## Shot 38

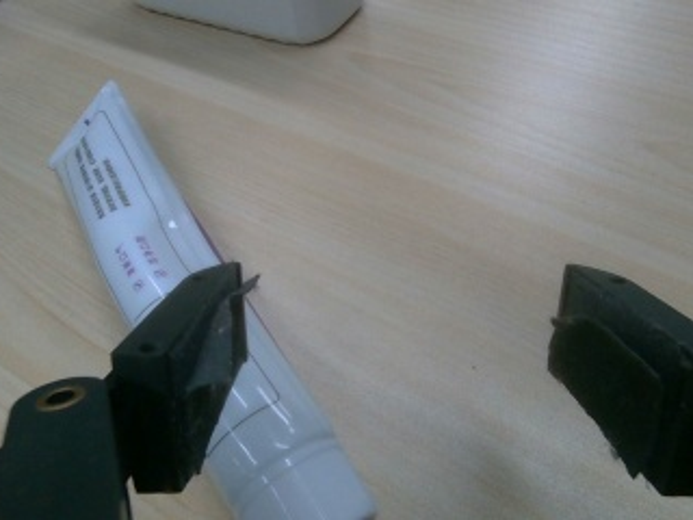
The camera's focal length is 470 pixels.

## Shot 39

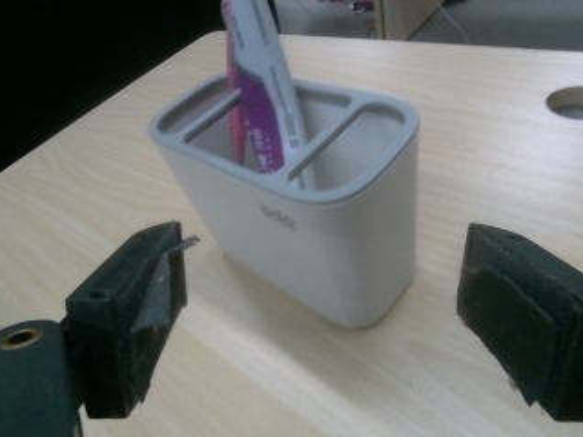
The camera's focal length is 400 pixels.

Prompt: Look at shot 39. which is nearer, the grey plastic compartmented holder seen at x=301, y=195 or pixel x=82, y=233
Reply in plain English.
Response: The grey plastic compartmented holder seen at x=301, y=195 is closer to the camera.

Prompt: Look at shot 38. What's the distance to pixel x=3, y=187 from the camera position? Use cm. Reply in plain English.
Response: I'd say 20.2 cm.

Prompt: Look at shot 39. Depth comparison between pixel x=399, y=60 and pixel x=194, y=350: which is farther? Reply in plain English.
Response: Pixel x=399, y=60 is farther.

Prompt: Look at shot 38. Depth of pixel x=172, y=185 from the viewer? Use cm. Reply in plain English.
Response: Looks like 17.2 cm.

